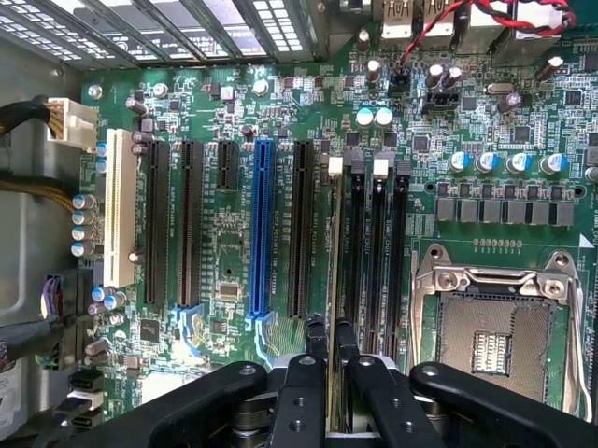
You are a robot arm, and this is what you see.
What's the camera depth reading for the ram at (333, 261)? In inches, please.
7.3 in.
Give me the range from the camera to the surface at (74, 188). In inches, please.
8.5 in.
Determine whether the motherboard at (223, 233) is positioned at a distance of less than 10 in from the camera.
Yes.
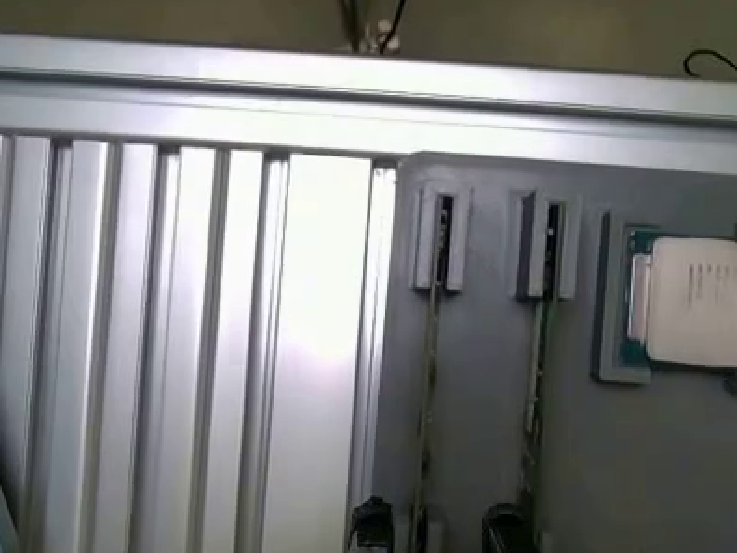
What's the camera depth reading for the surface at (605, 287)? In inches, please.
9.6 in.
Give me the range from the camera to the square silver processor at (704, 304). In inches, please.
9.4 in.
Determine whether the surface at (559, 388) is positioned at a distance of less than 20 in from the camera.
Yes.
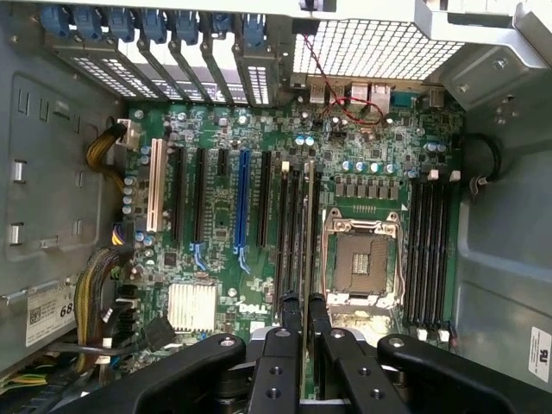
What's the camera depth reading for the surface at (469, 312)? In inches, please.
11.7 in.
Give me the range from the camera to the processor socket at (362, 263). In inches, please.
12.7 in.
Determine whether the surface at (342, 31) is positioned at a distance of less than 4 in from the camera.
No.
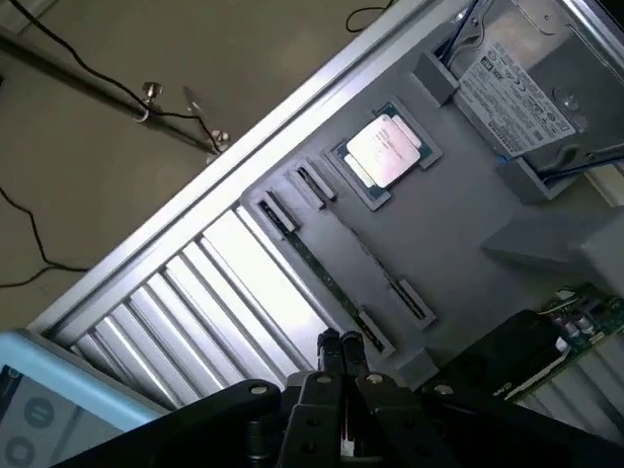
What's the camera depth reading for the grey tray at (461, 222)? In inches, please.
11.4 in.
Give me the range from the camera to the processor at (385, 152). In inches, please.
11.1 in.
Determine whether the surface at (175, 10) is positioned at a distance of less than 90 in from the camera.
Yes.
